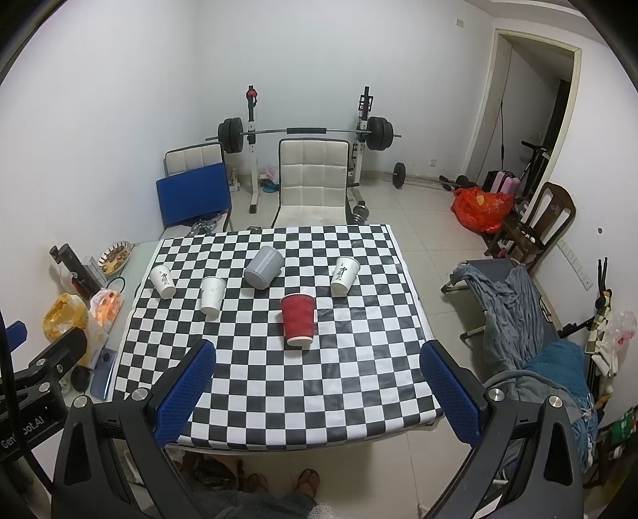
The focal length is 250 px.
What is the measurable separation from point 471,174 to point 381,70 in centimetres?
183.6

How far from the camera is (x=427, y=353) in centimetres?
10.2

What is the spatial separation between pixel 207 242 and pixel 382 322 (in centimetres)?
62.5

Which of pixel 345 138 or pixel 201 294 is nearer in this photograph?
pixel 201 294

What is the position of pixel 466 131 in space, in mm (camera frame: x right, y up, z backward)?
(1771, 1681, -2217)

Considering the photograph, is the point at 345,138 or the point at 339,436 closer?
the point at 339,436

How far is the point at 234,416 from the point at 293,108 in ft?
7.634

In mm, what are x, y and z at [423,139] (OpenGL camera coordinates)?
(1170, 1477, -2318)

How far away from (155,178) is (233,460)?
153.5 cm

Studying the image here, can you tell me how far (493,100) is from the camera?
1797 millimetres

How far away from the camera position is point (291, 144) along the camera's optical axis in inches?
47.67

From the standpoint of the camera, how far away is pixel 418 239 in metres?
2.015

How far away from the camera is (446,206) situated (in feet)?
8.001

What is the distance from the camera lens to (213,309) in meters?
0.576

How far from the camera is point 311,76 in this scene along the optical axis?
5.538 feet

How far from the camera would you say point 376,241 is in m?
0.829

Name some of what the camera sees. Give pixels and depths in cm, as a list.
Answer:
- grey ribbed cup [264,266]: 63.7 cm
- black-and-white checkered table [319,399]: 48.3 cm
- red ribbed paper cup [297,319]: 54.7 cm

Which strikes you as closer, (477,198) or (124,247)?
(124,247)
